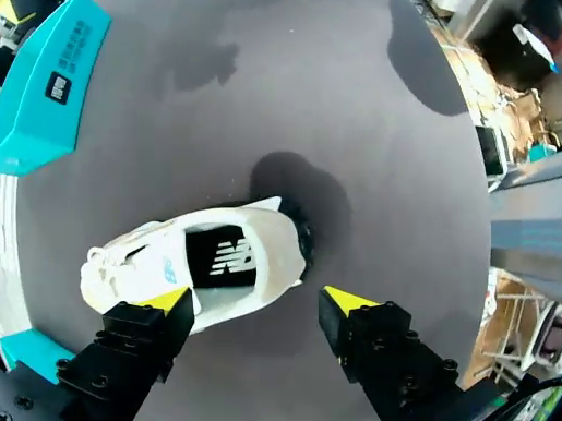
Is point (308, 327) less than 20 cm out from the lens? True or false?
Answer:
False
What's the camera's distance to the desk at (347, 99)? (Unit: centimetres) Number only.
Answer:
24.7
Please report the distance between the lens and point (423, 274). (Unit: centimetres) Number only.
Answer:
23.2
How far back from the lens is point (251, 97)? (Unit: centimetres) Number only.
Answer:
25.4
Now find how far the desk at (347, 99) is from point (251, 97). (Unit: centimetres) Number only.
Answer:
11.6
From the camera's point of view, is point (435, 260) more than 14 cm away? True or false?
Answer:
True
